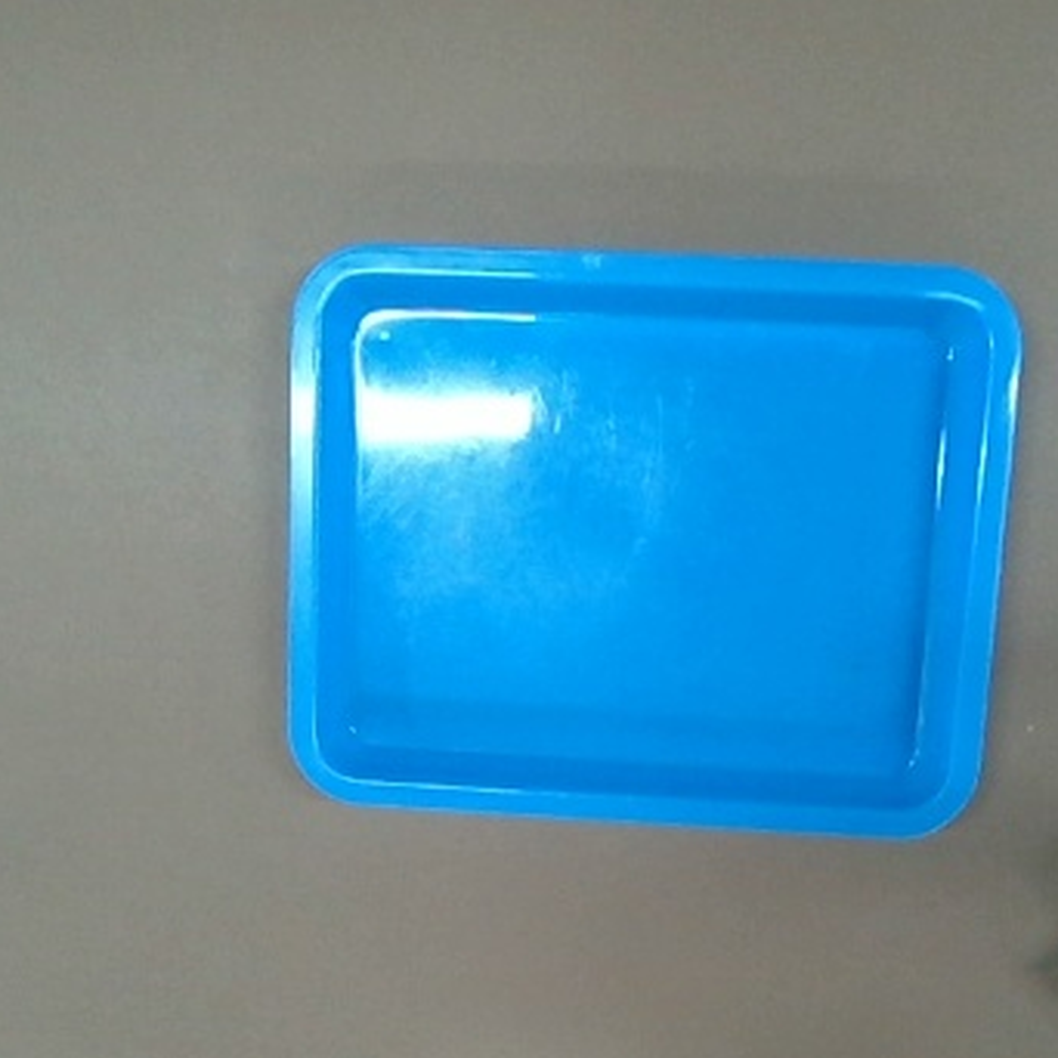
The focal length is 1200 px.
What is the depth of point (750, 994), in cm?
62.2
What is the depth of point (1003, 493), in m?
0.55
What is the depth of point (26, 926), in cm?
63.7
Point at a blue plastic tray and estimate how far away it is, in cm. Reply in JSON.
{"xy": [651, 521], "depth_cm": 58.6}
